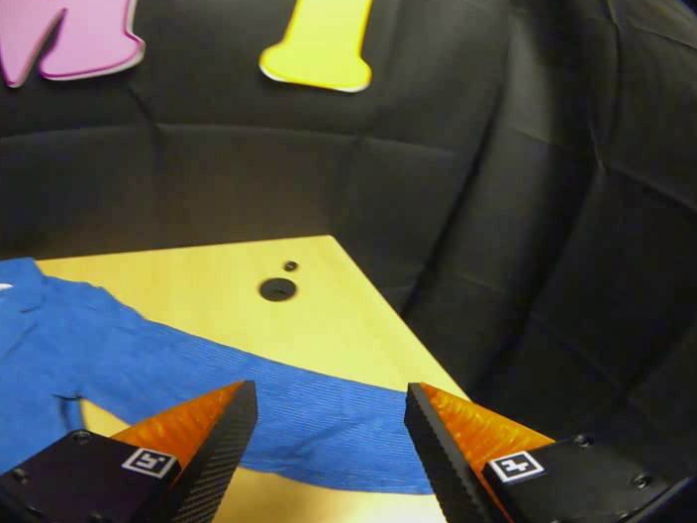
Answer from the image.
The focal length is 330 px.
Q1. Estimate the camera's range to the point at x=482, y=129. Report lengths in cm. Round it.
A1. 44 cm

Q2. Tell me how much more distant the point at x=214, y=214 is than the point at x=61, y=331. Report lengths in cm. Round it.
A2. 19 cm

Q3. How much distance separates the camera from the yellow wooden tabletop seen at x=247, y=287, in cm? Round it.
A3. 33 cm

